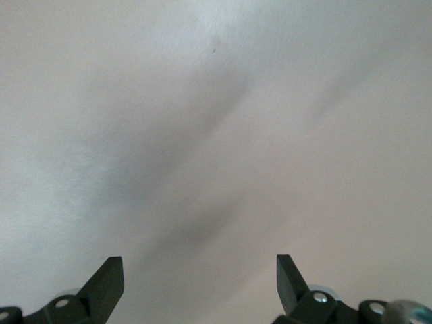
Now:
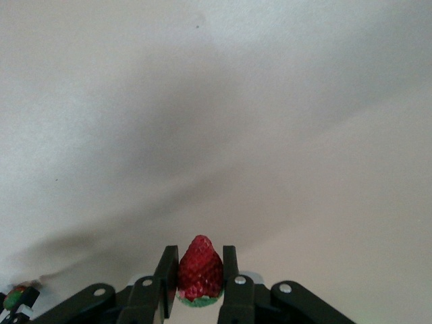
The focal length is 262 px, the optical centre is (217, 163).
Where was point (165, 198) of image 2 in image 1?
[225, 240]
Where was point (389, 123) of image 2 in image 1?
out of view
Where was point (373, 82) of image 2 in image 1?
[415, 47]
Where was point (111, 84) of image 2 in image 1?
[139, 140]
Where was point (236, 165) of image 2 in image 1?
[292, 181]
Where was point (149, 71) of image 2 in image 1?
[176, 113]
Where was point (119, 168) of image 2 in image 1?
[169, 224]
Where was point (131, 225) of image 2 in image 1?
[196, 279]
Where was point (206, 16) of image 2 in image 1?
[223, 38]
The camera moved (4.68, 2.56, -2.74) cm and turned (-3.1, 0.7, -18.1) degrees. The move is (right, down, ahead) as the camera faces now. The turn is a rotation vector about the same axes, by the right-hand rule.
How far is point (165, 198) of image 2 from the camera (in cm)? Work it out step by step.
Same point in image 1: (225, 240)
Lens distortion: small
Without the rotation = (225, 240) rotated by (3.1, -0.7, 18.1) degrees = (200, 223)
Disparity in x = 200 - 165 = 35 px
Pixels from centre = 200 - 217 = -17 px
Depth = (focal length × move right - pixels from centre × move ahead) / disparity = (262 × 4.68 - (-17) × (-2.74)) / 35 = (1226.16 - 46.58) / 35 = 1179.58 / 35 = 33.7 cm
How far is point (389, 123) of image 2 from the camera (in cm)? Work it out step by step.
Same point in image 1: out of view, so can't triangulate
Estimated depth ≈ 28.6 cm
